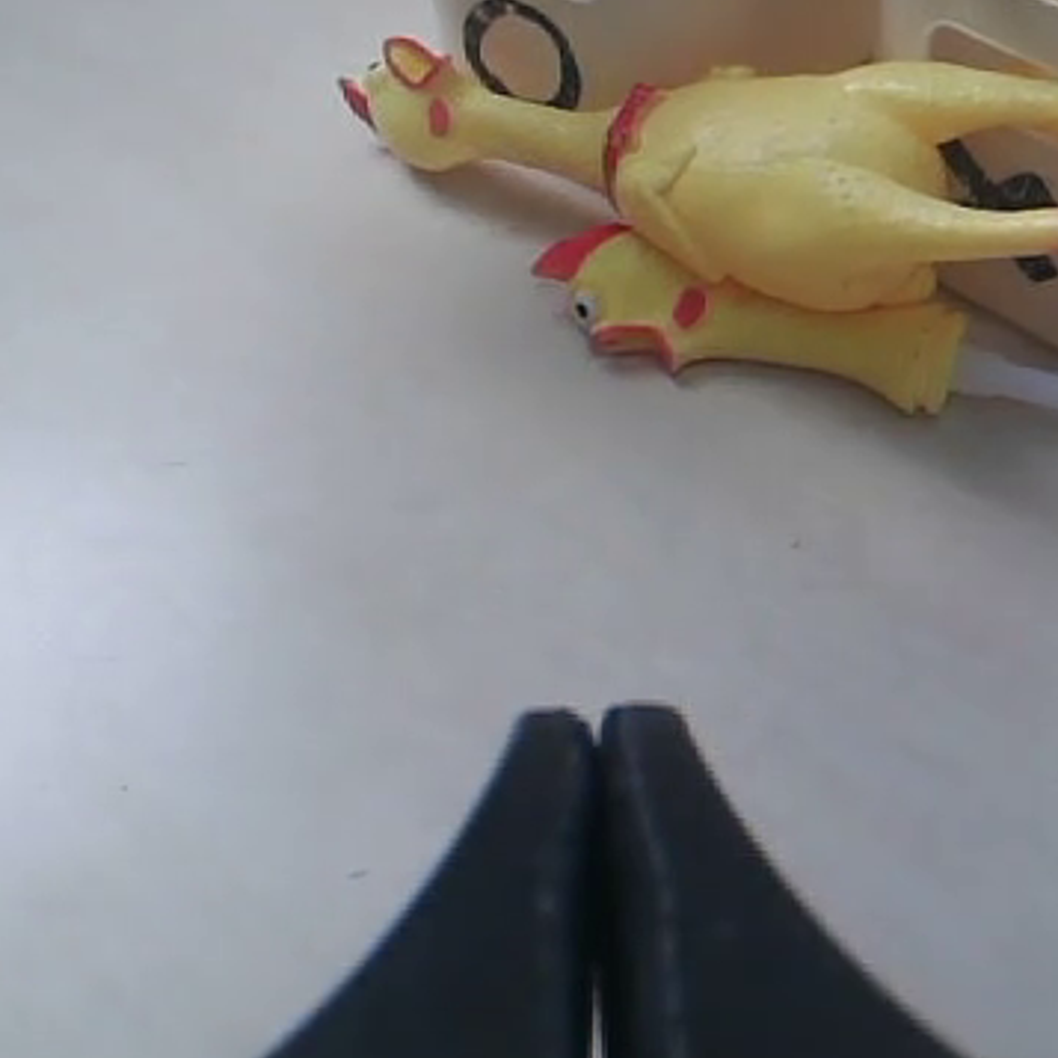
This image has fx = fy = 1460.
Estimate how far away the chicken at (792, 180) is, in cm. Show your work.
Actual size ≈ 8.1 cm
Edges: (787, 302), (798, 74)
Size in pixels = sqrt((798 - 787)^2 + (302 - 74)^2) = 228 px
Depth = focal length * actual size / size in pixels = 1460 * 8.1 / 228 = 51.9 cm
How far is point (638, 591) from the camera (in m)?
0.482
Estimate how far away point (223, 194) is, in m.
0.636
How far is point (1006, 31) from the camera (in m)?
0.479
